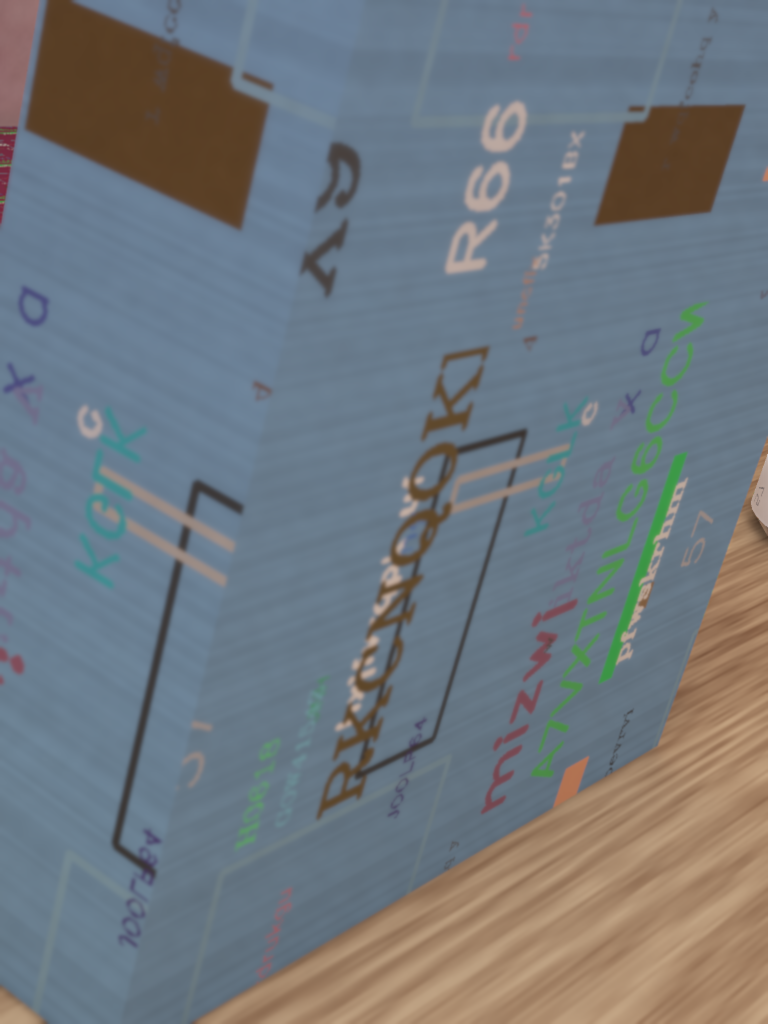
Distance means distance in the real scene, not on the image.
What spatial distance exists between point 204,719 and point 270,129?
0.291 ft

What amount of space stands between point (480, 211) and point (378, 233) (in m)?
0.025

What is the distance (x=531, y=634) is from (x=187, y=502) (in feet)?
0.368

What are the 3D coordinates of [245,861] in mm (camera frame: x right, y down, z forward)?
(-23, 58, 307)

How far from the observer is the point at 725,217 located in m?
0.349

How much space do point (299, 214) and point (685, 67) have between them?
9.6 centimetres

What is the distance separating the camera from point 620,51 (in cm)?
29.0

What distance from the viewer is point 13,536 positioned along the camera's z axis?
29.1 centimetres

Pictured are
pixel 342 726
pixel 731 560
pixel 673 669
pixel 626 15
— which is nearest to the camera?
pixel 626 15

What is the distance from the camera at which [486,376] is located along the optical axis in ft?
0.988

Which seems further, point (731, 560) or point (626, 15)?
point (731, 560)

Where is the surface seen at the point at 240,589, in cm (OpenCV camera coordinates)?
(-2.1, 1.1, 27.0)

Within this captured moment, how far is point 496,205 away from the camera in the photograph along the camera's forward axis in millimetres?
281

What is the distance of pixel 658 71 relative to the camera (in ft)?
0.995

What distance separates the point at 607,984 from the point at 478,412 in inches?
4.86

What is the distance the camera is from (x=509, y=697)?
36.5 cm

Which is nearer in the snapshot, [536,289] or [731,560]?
[536,289]

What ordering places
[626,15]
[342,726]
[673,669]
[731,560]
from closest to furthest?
[626,15], [342,726], [673,669], [731,560]

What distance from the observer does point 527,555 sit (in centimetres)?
34.3

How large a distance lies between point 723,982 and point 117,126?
21.0cm

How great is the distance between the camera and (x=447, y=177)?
0.874 feet

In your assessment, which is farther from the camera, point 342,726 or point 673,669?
point 673,669

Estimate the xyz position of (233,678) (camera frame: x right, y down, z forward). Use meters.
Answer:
(-0.023, 0.025, 0.279)
